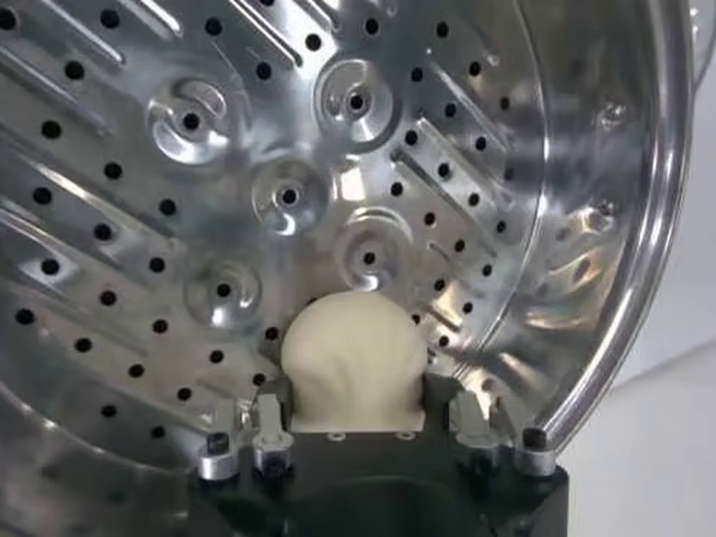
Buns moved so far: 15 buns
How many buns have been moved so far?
15 buns
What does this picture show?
A black gripper holds a smooth, pale, rounded item over a shiny round pan with many small holes in its base.
I'd like the distance from the camera to the surface at x=57, y=156. Answer in a sentence.
The camera sees the surface at x=57, y=156 at a depth of 18 cm.
hey which is further back, the baozi seen at x=355, y=361 or the steamer seen at x=85, y=221
Answer in a sentence.
When the baozi seen at x=355, y=361 and the steamer seen at x=85, y=221 are compared by camera distance, the farther is the baozi.
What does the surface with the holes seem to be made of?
Shiny metal
Work out how far the surface at x=442, y=76 is from the camera's viewpoint. Answer in a sentence.
Relative to the camera, the surface at x=442, y=76 sits at a depth of 23 cm.
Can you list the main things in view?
Gripper, pale rounded item, perforated pan, white surface
